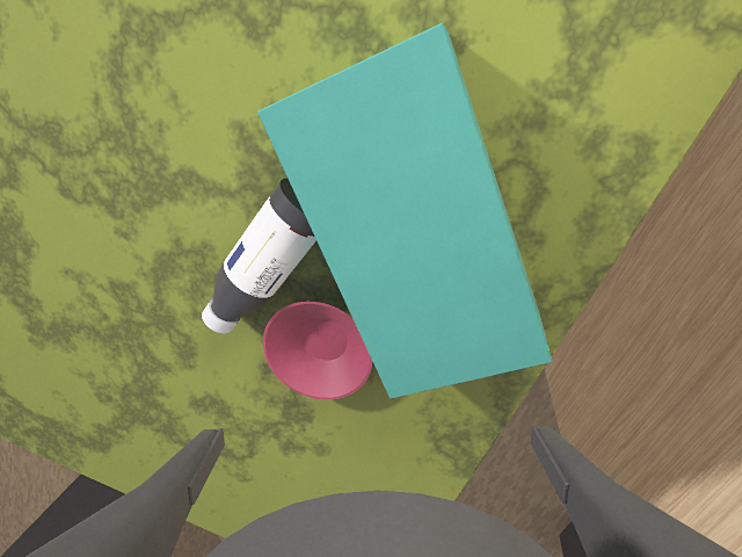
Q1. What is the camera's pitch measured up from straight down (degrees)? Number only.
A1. 26

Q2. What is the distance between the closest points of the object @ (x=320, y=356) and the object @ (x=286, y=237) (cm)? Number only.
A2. 1.1

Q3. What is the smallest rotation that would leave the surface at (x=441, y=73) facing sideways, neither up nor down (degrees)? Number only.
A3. 90

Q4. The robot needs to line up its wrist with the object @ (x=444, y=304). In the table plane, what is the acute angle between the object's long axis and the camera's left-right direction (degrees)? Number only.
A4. 67

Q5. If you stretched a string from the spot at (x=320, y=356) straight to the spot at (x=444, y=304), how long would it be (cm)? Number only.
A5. 16.8

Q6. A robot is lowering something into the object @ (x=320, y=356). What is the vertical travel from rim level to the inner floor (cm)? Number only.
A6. 2.2

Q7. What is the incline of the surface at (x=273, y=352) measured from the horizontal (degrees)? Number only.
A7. 42

